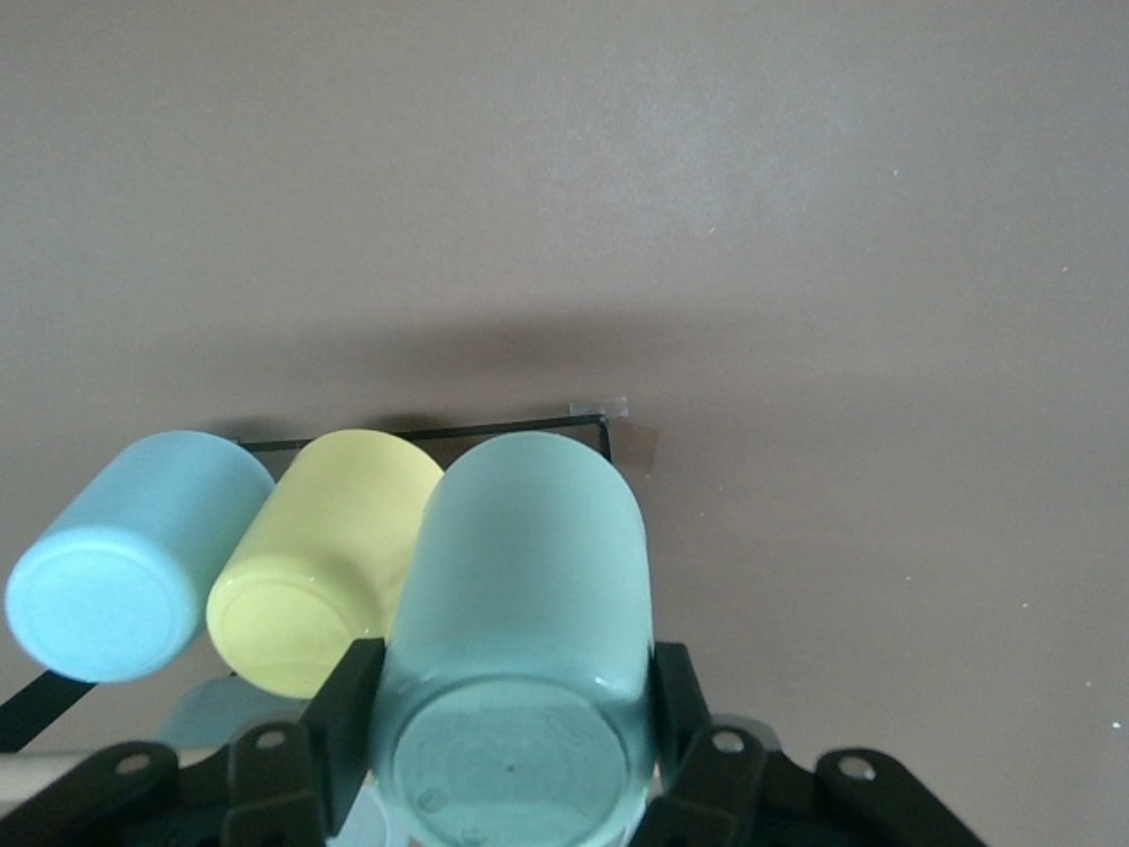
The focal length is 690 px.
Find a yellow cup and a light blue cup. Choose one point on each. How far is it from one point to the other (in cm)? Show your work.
Yellow cup: at (311, 581), depth ≈ 21.5 cm
Light blue cup: at (512, 719), depth ≈ 12.6 cm
Difference in the image plane ≈ 7.1 cm
Depth difference = 21.5 - 12.6 = 8.9 cm
Distance = √(difference in the image plane² + depth difference²) = √(7.1² + 8.9²) = 11.4 cm
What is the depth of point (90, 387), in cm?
36.3
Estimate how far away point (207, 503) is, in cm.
24.9
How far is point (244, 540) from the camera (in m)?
0.232
